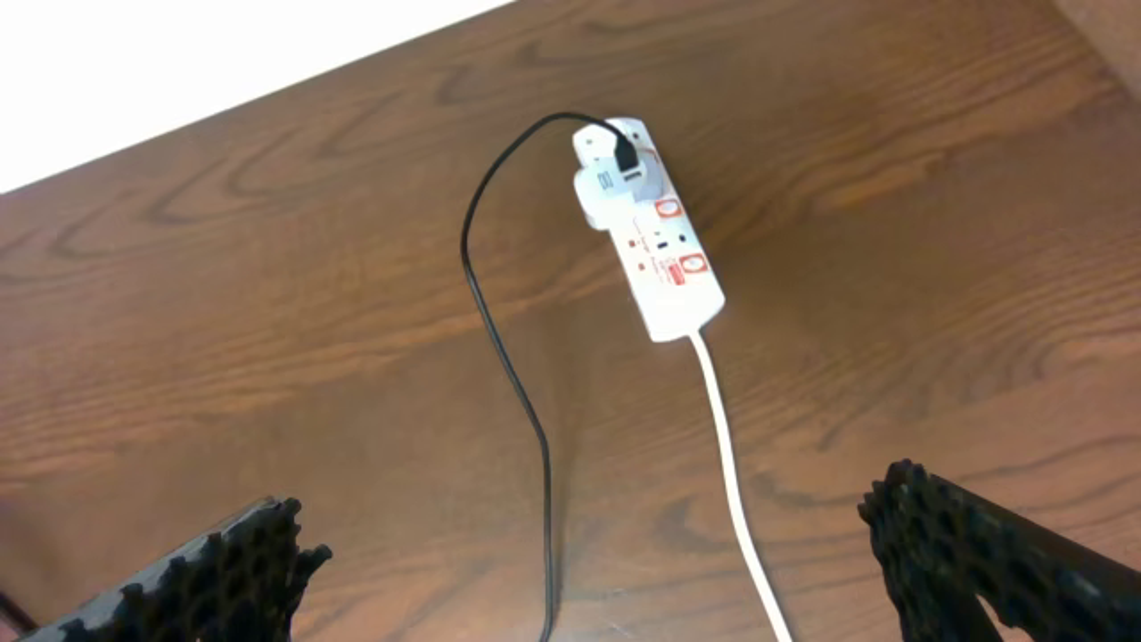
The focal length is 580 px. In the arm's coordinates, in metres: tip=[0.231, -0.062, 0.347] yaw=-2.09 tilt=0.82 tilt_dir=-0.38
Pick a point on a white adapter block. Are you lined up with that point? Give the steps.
White adapter block: at (632, 204)
Going straight down, the gripper lands at: (641, 544)
Offset right in the picture ≈ 0.006 m
Offset up in the picture ≈ 0.256 m
Picture right, in the arm's axes = (cos(yaw), sin(yaw)) = (cos(-2.09), sin(-2.09)) = (-0.496, -0.868)
Picture up, in the arm's axes = (-sin(yaw), cos(yaw)) = (0.868, -0.496)
Move = offset right × picture right + offset up × picture up = 0.006 × (-0.496, -0.868) + 0.256 × (0.868, -0.496) = (0.219, -0.132) m
Goal = tip + move = (0.231, -0.062) + (0.219, -0.132) = (0.450, -0.194) m
Distance to move = √(0.219² + (-0.132)²) = 0.256 m
Lined up (within 0.02 m)? 0.256 ≥ 0.02, so no
